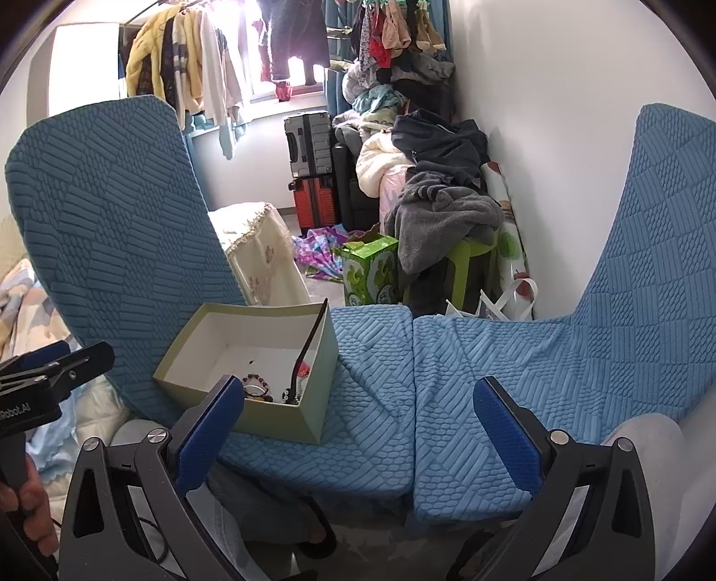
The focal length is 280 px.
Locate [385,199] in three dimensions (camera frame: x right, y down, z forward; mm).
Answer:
(132, -425, 1130)

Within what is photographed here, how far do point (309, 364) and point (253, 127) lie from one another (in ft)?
7.137

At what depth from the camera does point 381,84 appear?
1.071 metres

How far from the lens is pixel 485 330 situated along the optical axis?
474mm

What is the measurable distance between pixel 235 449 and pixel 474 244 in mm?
751

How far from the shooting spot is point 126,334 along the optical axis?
10.75 inches

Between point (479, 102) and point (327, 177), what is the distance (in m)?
0.964

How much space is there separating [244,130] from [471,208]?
65.34 inches

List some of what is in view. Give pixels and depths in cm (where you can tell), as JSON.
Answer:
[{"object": "blue textured seat cushion", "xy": [372, 380], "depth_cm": 41.2}, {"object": "pale green cardboard box", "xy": [287, 420], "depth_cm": 29.1}, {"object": "thin black band", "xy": [301, 355]}, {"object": "green stool", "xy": [460, 279], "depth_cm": 77.4}]

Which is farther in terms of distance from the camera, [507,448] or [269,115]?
[269,115]

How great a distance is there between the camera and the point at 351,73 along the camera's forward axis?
1184mm

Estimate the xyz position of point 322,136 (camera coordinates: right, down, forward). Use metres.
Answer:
(-0.185, -0.927, 1.372)

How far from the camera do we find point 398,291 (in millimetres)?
1088

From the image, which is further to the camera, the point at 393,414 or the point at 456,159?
the point at 456,159

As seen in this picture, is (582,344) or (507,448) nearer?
(507,448)

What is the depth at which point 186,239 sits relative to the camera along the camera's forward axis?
40.5cm

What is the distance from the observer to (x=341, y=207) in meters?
1.572

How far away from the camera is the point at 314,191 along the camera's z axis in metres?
1.576
